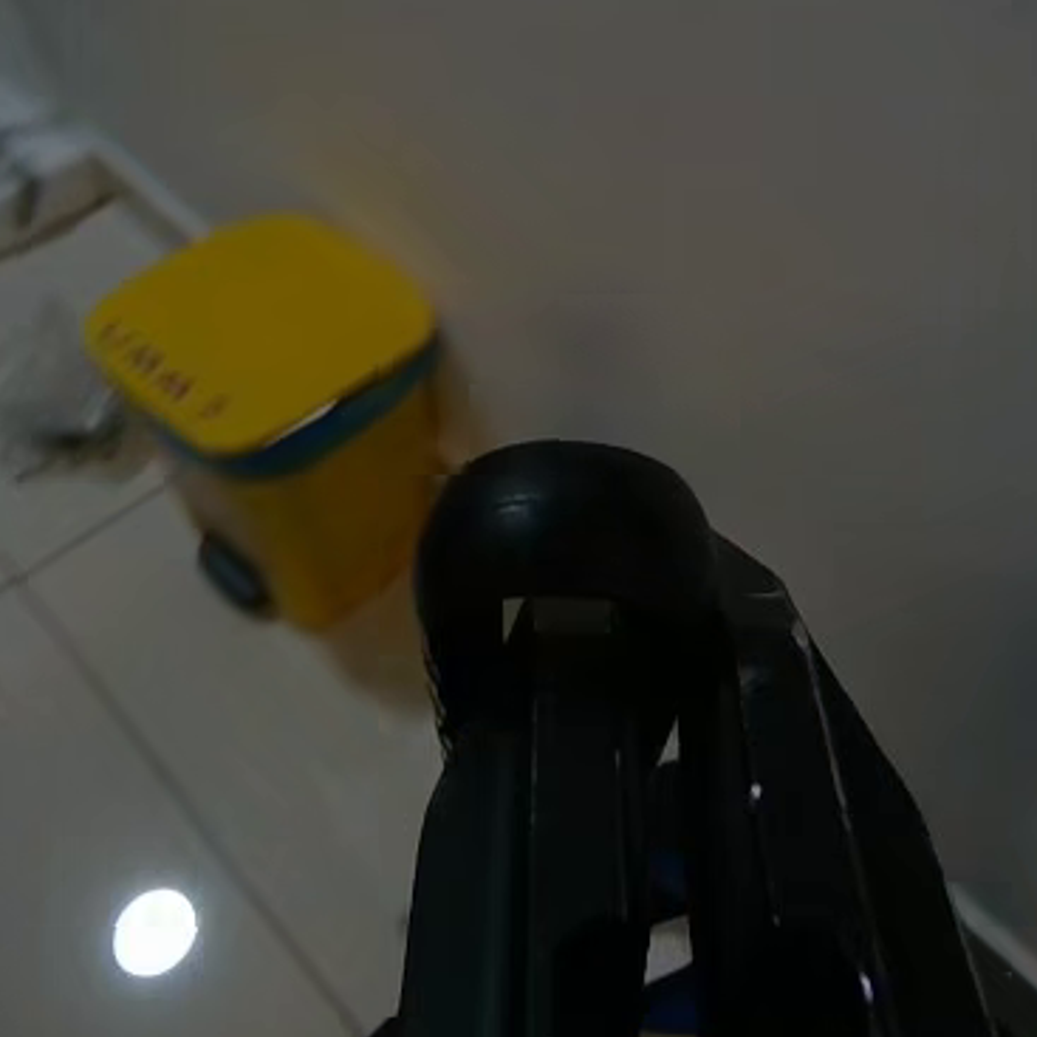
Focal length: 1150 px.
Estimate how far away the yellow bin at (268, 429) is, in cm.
86.3
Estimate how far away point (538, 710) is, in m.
0.079
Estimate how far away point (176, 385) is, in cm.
81.5
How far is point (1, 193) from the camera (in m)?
1.208
